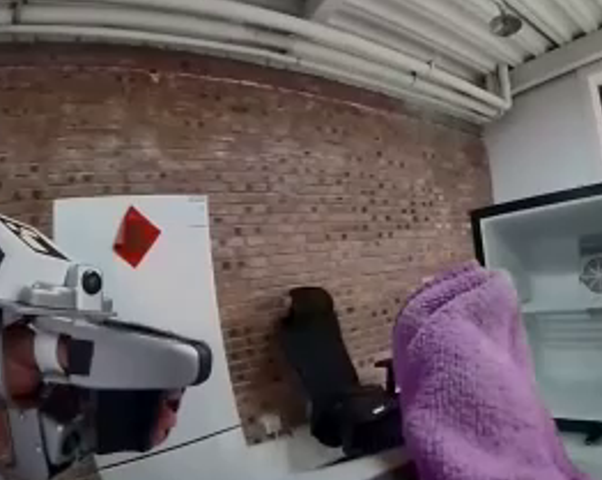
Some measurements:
Find the depth of the point at (x=426, y=267). ~2.36 meters
Depth order question: does the point at (x=348, y=21) come after the point at (x=196, y=308) going away from the camera? yep
How far away from the viewer does the point at (x=508, y=171) sit? ~2.64 meters
What's the range from the camera to the point at (x=522, y=214)? ~0.53 meters
Along the viewing direction, how far away is the point at (x=203, y=134)? ~1.93 meters
depth from camera for the point at (x=318, y=51) ~1.98 meters
